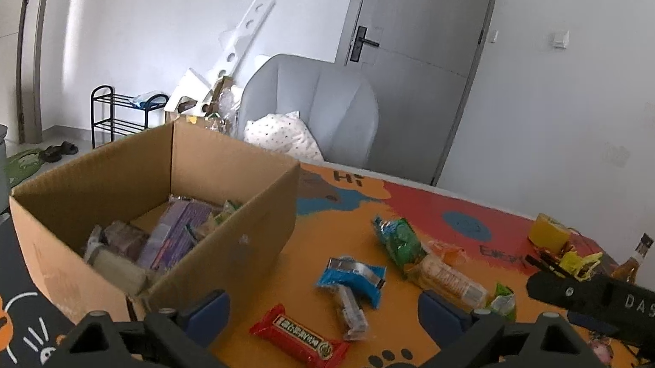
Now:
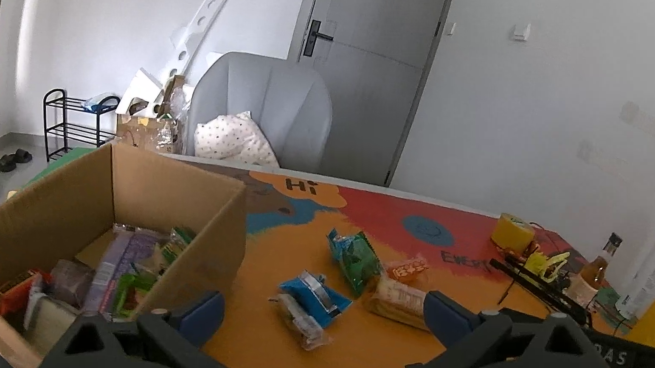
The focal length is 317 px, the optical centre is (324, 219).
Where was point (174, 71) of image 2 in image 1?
[222, 72]
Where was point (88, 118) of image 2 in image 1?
[137, 114]
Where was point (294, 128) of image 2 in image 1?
[341, 129]
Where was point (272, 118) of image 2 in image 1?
[320, 119]
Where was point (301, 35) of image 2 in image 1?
[348, 41]
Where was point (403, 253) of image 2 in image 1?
[443, 243]
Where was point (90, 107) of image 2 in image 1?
[138, 104]
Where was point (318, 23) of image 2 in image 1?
[364, 29]
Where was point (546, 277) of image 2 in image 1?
[580, 276]
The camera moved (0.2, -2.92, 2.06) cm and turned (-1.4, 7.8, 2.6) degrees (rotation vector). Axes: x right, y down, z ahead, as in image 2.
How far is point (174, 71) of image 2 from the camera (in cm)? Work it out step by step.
In image 1: (222, 72)
Lens distortion: too large to triangulate
Depth ≈ 157.9 cm
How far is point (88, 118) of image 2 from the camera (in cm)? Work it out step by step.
In image 1: (137, 114)
Lens distortion: too large to triangulate
Depth ≈ 169.0 cm
